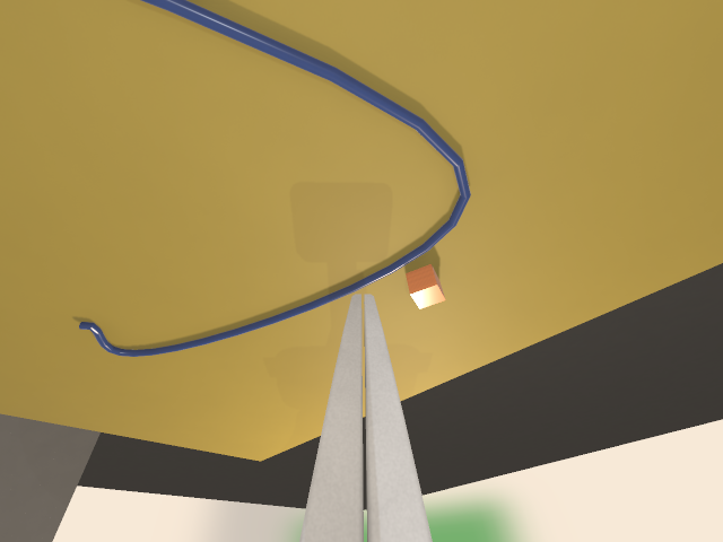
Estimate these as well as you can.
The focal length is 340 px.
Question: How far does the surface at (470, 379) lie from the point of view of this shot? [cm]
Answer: Roughly 217.4 cm.

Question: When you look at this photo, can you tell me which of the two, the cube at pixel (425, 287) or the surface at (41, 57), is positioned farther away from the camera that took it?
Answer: The cube at pixel (425, 287).

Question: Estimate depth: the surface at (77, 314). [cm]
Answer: Roughly 23.6 cm.

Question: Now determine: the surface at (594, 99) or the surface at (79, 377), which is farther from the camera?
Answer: The surface at (79, 377).

